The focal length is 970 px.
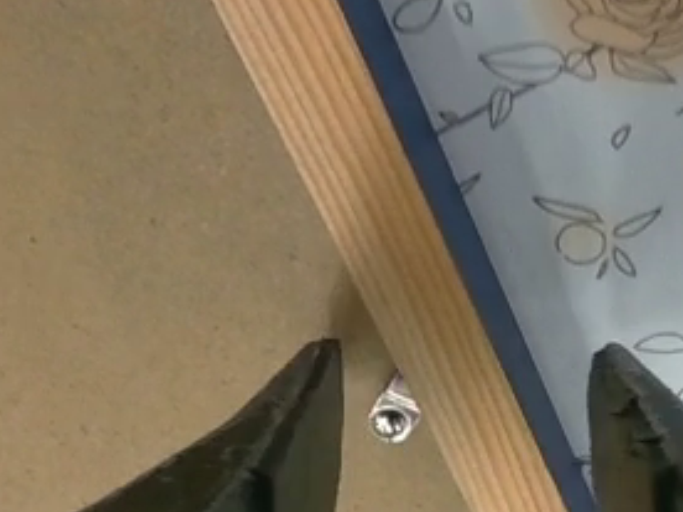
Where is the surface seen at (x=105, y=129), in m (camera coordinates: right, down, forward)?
(-0.036, -0.019, 0.155)

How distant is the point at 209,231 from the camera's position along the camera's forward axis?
0.526 feet

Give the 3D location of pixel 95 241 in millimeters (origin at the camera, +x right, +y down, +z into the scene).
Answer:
(-39, -2, 165)

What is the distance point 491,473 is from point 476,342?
0.025 meters

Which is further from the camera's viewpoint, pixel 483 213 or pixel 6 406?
pixel 6 406

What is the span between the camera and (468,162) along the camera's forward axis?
0.148 meters

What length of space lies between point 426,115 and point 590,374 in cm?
5.3

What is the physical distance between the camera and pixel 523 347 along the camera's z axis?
15.9 cm

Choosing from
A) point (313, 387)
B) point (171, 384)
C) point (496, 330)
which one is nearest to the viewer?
point (313, 387)

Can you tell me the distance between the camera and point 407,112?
0.140 m

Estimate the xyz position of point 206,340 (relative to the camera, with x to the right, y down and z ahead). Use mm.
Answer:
(-22, 14, 171)

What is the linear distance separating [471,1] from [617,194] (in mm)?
37

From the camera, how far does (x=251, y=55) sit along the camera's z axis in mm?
136

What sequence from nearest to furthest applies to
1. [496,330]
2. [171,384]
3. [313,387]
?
[313,387] < [496,330] < [171,384]

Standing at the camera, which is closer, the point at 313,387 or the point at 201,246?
the point at 313,387

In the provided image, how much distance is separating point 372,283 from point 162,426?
57 mm

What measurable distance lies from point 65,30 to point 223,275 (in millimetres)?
45

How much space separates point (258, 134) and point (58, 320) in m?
0.052

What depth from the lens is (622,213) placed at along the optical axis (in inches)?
5.79

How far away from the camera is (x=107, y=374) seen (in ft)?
0.584

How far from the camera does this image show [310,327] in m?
0.165

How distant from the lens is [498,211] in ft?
0.495

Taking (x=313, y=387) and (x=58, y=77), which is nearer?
(x=313, y=387)
